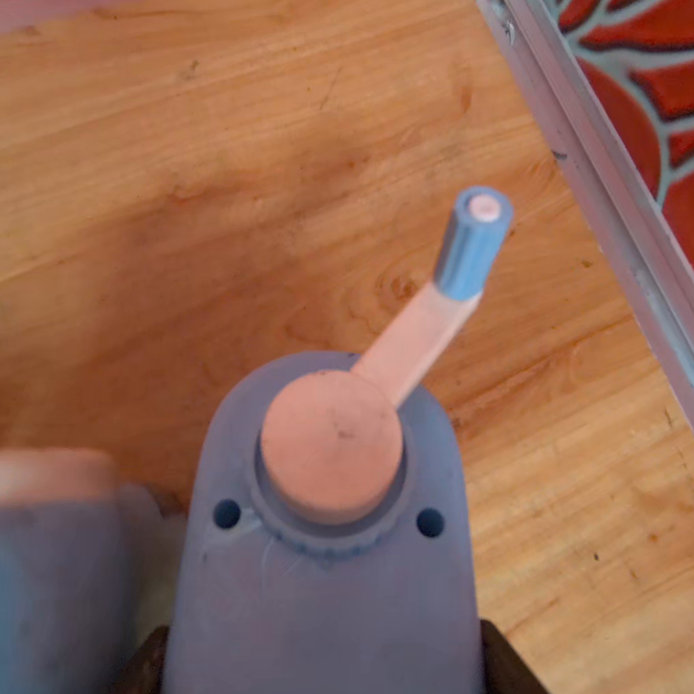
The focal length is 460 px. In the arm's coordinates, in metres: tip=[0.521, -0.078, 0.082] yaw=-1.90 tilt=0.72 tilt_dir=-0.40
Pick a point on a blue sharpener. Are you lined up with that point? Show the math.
Blue sharpener: at (322, 590)
Where the gripper would land if lowered straight down: (316, 596)
Offset right in the image ≈ -0.002 m
Offset up in the image ≈ 0.013 m
Image right, in the arm's axes = (cos(yaw), sin(yaw)) = (cos(-1.90), sin(-1.90)) = (-0.323, -0.946)
Image up, in the arm's axes = (-sin(yaw), cos(yaw)) = (0.946, -0.323)
Move = offset right · image right + offset up · image up = -0.002 · (-0.323, -0.946) + 0.013 · (0.946, -0.323) = (0.013, -0.002) m
Target = tip + move = (0.521, -0.078) + (0.013, -0.002) = (0.534, -0.080) m
Length of the move = √(0.013² + (-0.002)²) = 0.013 m
Lined up (within 0.02 m)? 0.013 < 0.02, so yes
